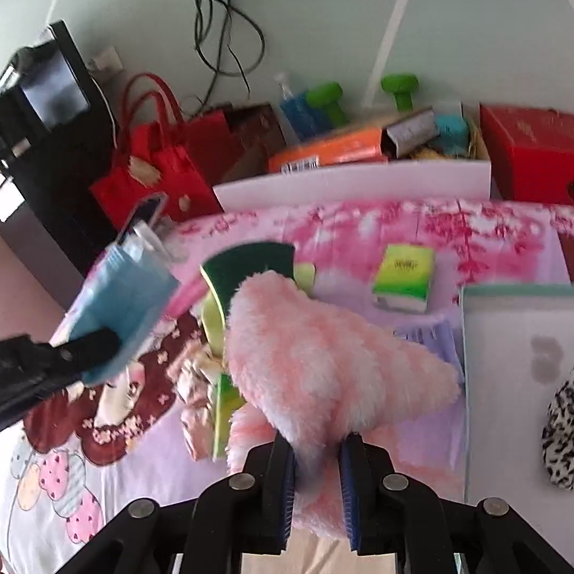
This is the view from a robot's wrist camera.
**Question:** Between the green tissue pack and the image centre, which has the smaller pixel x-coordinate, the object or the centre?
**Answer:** the centre

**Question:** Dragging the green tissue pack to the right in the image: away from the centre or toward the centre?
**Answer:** away from the centre

